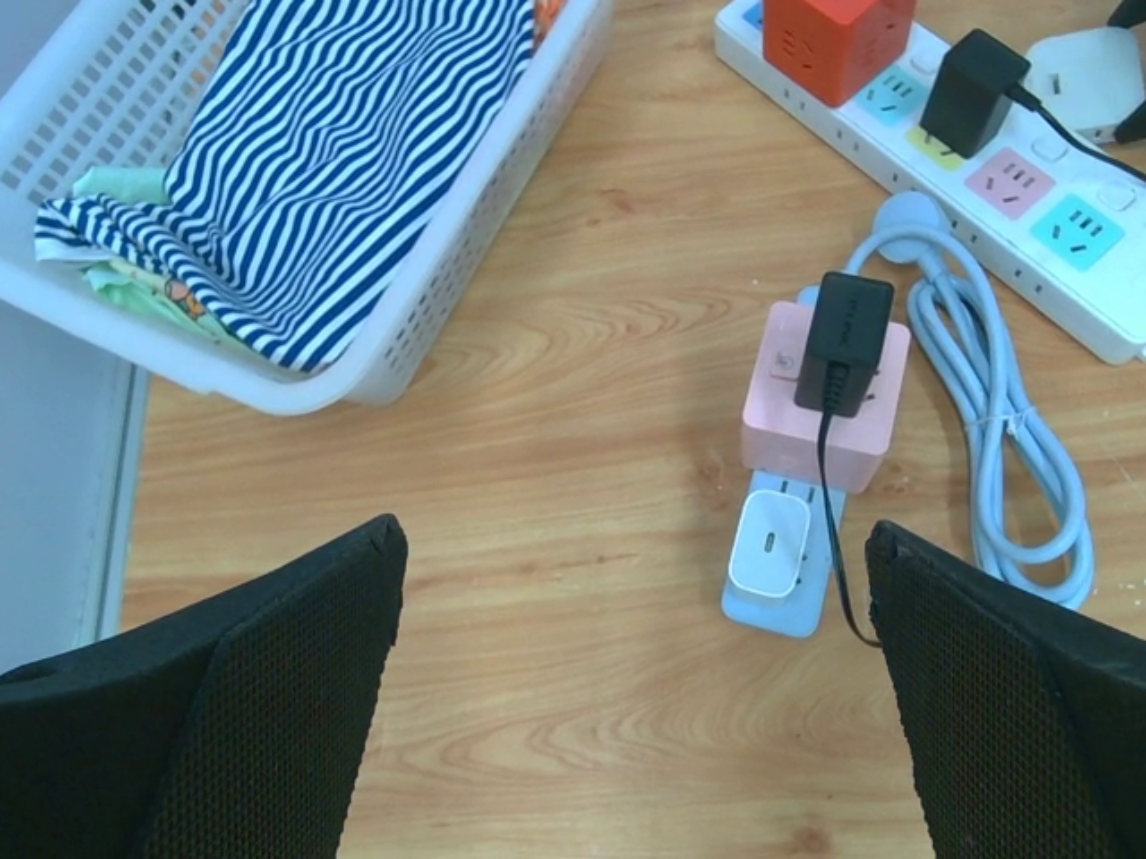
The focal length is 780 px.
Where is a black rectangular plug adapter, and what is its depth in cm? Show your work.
Position in the image: (856, 299)
Opposite edges: (830, 410), (860, 278)
Size in pixels = √((860 - 830)² + (410 - 278)²) = 135 px
True size ≈ 5.1 cm
Distance = focal length · true size / size in pixels = 780 · 5.1 / 135 = 29.5 cm
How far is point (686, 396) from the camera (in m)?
0.41
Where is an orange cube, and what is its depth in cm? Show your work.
Position in the image: (835, 40)
Opposite edges: (765, 53), (901, 53)
Size in pixels = 901 - 765 = 136 px
True size ≈ 7.3 cm
Distance = focal length · true size / size in pixels = 780 · 7.3 / 136 = 41.9 cm
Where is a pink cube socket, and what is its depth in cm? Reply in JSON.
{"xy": [781, 425], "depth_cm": 31.2}
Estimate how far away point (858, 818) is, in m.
0.34
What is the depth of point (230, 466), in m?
0.43
